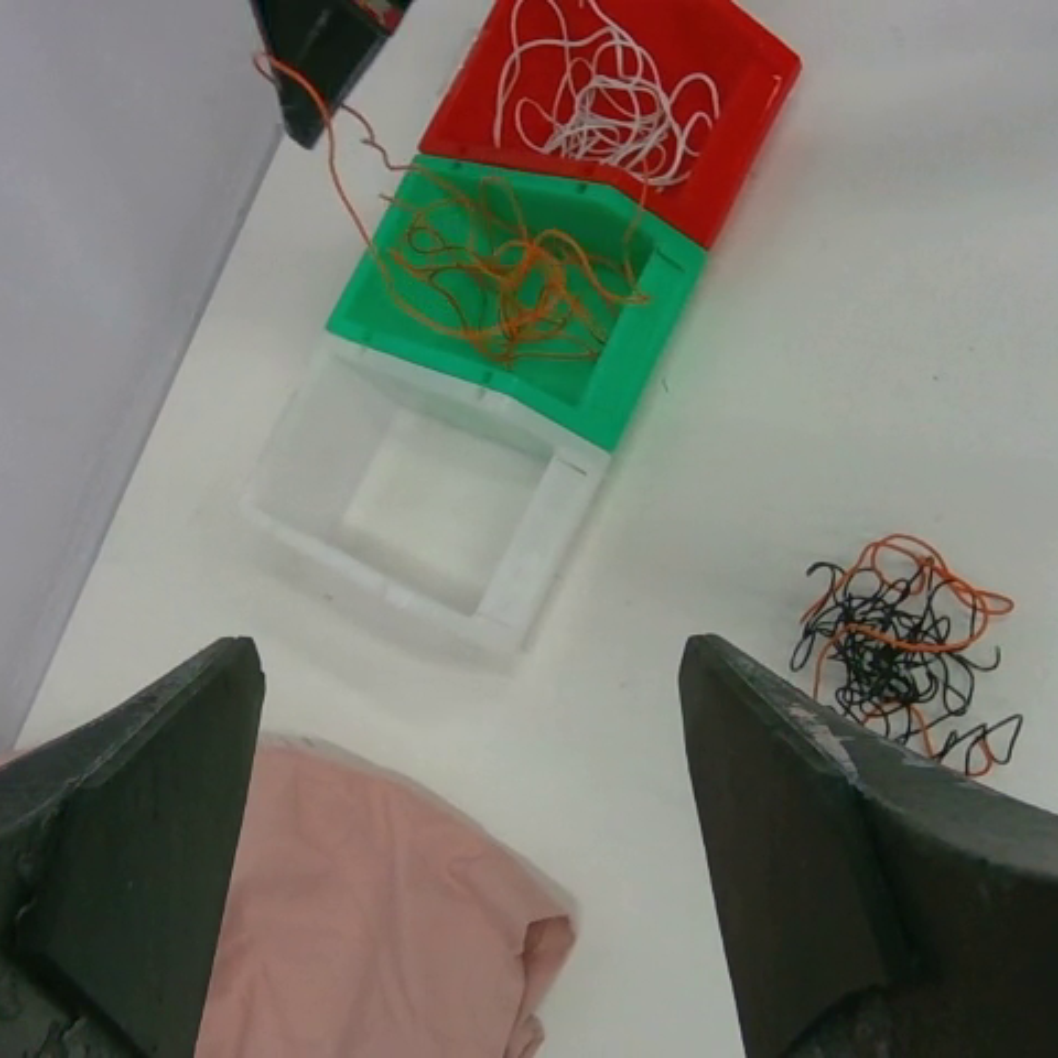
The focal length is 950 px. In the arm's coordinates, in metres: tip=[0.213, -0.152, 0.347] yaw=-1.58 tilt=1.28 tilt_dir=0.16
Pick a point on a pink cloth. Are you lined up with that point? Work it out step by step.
Pink cloth: at (371, 904)
Going straight down, the gripper lands at: (856, 795)
Gap right in the picture: about -0.251 m
Gap up in the picture: about -0.045 m
Picture right, in the arm's axes = (cos(yaw), sin(yaw)) = (cos(-1.58), sin(-1.58)) = (-0.009, -1.000)
Picture up, in the arm's axes = (-sin(yaw), cos(yaw)) = (1.000, -0.009)
Move = gap right * picture right + gap up * picture up = -0.251 * (-0.009, -1.000) + (-0.045) * (1.000, -0.009) = (-0.043, 0.251) m
Target = tip + move = (0.213, -0.152) + (-0.043, 0.251) = (0.170, 0.099) m
Length of the move = sqrt((-0.043)^2 + 0.251^2) = 0.255 m
Lined up (within 0.02 m)? 0.255 >= 0.02, so no
